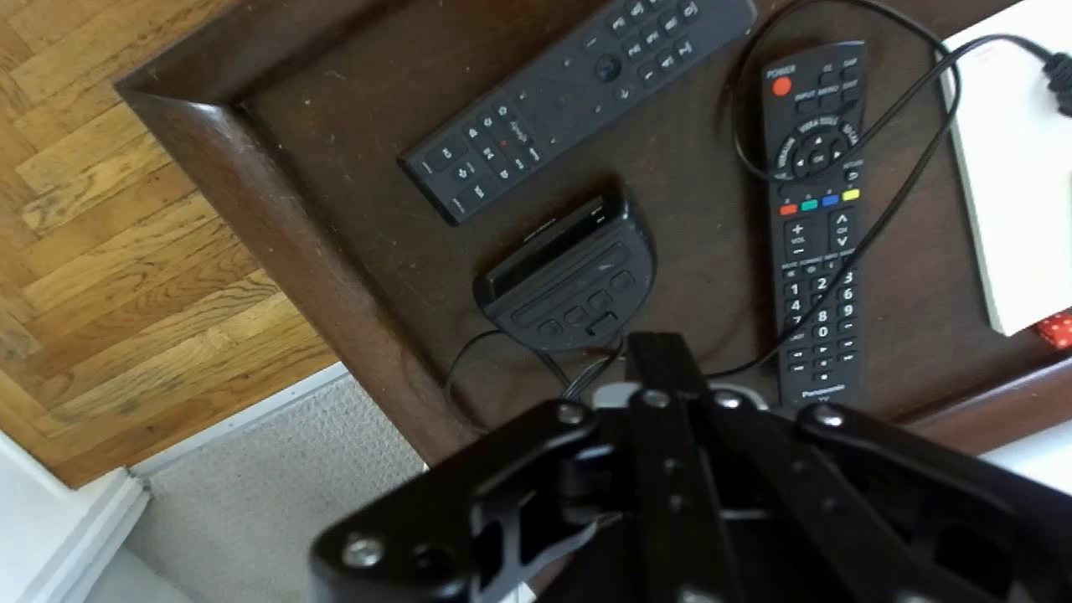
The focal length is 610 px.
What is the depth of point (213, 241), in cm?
103.3
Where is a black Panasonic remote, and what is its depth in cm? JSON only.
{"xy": [813, 82], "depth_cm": 28.7}
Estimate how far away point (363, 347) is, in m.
0.340
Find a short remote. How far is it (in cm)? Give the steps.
Position in the image: (646, 38)
Opposite edges: (552, 47), (605, 125)
Span in pixels = √((605 − 552)² + (125 − 47)²) = 94 px
Real span ≈ 4.3 cm
Depth = focal length × real span / span in pixels = 610 × 4.3 / 94 = 27.9 cm
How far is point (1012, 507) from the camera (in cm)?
9.5
